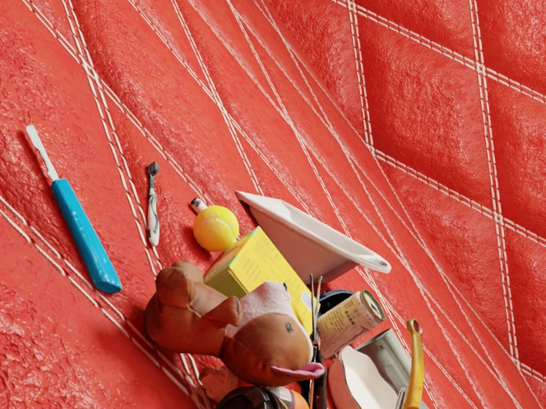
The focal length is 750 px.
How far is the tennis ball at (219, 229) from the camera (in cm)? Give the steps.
Opposite edges: (216, 205), (216, 252)
True size across the line of sight ≈ 6.8 cm
Apparent size = 252 - 205 = 47 px
Depth = focal length × true size / apparent size = 750 × 6.8 / 47 = 108.5 cm
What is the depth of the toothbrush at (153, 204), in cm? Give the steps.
Opposite edges: (153, 161), (152, 246)
True size across the line of sight ≈ 11.4 cm
Apparent size = √((153 - 152)² + (246 - 161)²) = 85 px
Depth = focal length × true size / apparent size = 750 × 11.4 / 85 = 100.6 cm
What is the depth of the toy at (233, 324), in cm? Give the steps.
Opposite edges: (143, 326), (324, 368)
True size across the line of sight ≈ 20.2 cm
Apparent size = √((324 - 143)² + (368 - 326)²) = 186 px
Depth = focal length × true size / apparent size = 750 × 20.2 / 186 = 81.5 cm
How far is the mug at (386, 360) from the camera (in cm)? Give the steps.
Opposite edges: (363, 342), (406, 387)
True size across the line of sight ≈ 11.0 cm
Apparent size = √((406 - 363)² + (387 - 342)²) = 62 px
Depth = focal length × true size / apparent size = 750 × 11.0 / 62 = 133.1 cm
